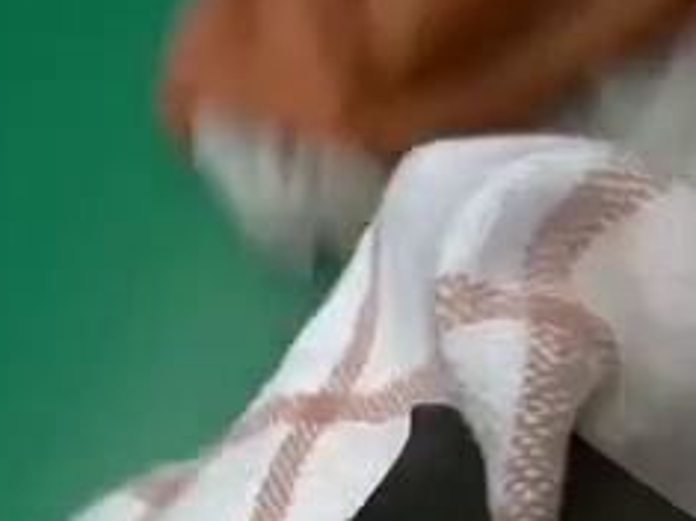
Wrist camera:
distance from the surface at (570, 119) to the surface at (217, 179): 113 mm.
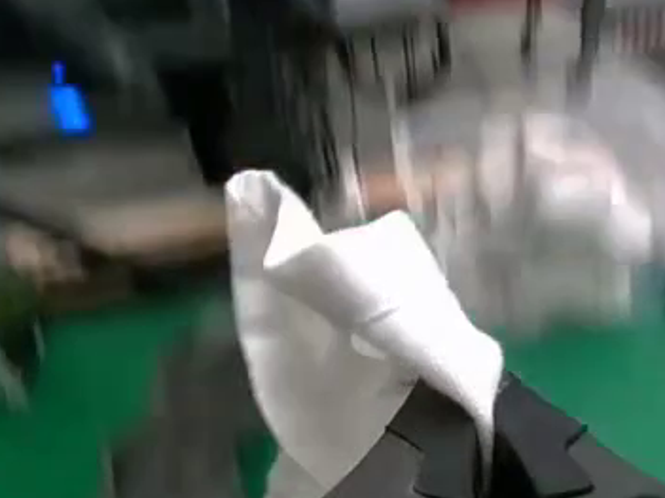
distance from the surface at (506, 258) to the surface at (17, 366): 464 mm.
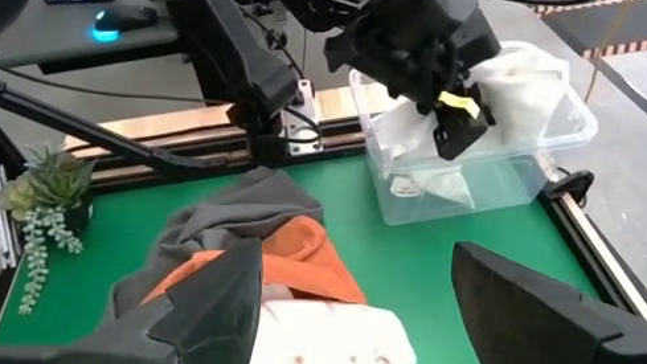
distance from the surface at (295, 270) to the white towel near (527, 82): 325 mm.
